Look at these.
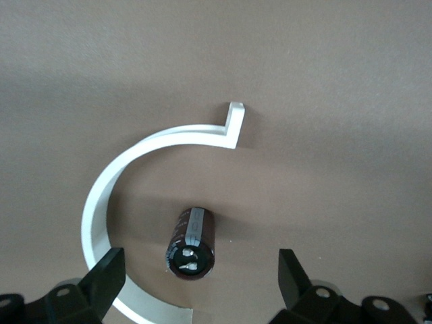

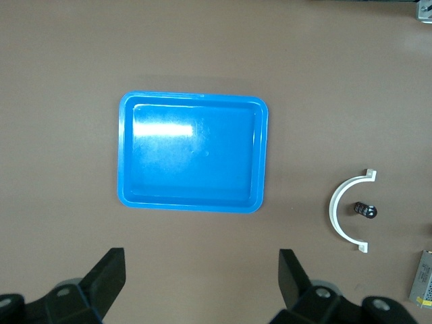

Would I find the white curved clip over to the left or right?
right
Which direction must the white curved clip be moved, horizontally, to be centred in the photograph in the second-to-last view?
right
